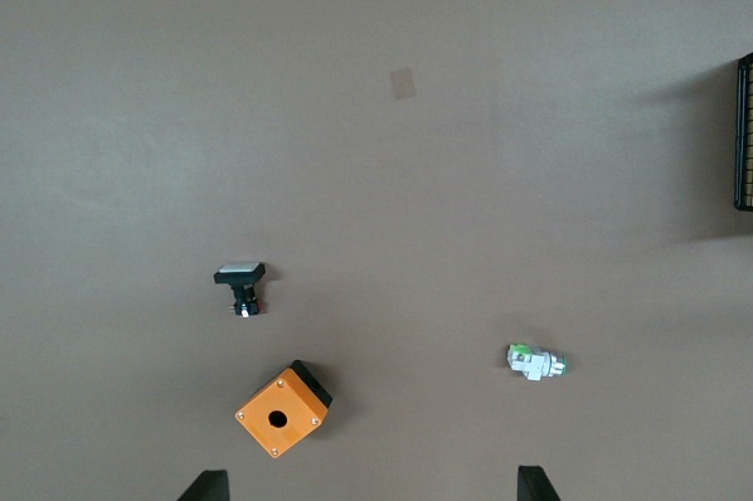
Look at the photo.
<question>In the camera's view, should the gripper head left or right to get from the black-and-white switch at (239, 286) to the green-tipped white switch at (535, 361)?</question>
<answer>right</answer>
<question>The black-and-white switch at (239, 286) would fall on which page of a book spread, right or left, if the image is printed as-is?</question>
<answer>left</answer>
<question>Suppose the picture is shown in a mirror. Does the green-tipped white switch at (535, 361) then appear on the left?</question>
<answer>yes</answer>
